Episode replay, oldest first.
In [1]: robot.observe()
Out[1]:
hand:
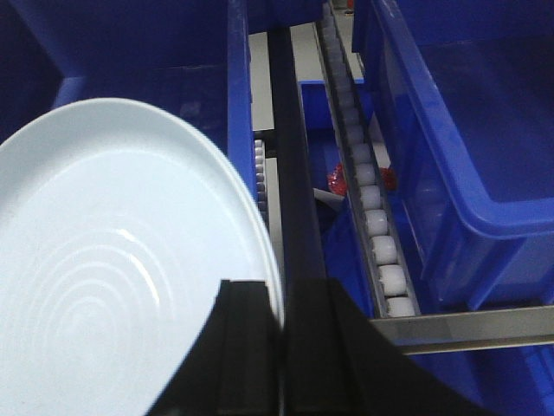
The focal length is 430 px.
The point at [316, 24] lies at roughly 28.5 in from the camera.
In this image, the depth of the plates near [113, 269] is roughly 6.9 in.
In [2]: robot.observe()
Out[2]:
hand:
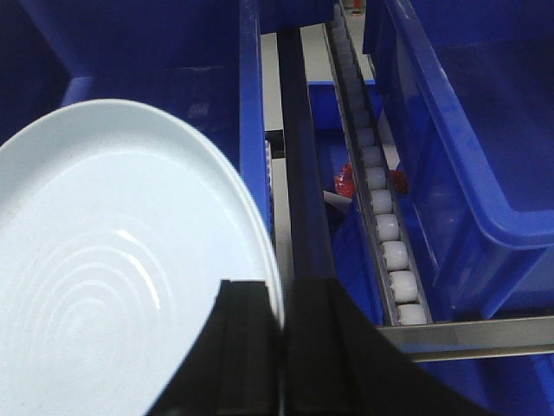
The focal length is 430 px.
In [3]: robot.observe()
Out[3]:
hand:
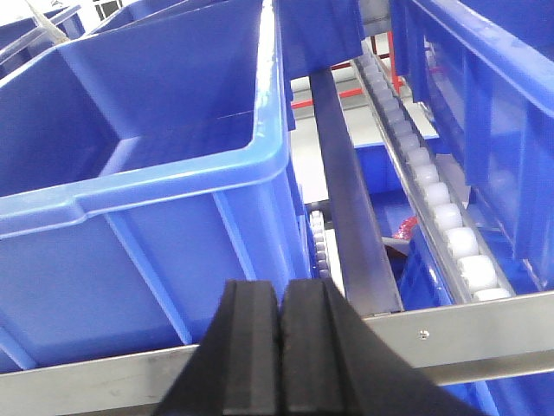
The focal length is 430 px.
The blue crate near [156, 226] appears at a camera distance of 9.9 in.
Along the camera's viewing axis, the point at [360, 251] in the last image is 14.0 in out.
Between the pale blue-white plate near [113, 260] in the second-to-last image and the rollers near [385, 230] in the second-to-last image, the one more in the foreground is the pale blue-white plate.
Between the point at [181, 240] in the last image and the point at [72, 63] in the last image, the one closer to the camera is the point at [181, 240] in the last image.
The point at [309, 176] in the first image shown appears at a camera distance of 19.8 in.
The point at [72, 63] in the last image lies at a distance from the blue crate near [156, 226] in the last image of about 18.9 in.
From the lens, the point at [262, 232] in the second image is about 5.1 in away.
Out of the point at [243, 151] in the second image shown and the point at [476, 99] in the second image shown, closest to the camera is the point at [243, 151] in the second image shown.
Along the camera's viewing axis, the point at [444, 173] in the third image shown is 17.4 in out.
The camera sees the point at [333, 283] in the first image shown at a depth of 4.3 in.
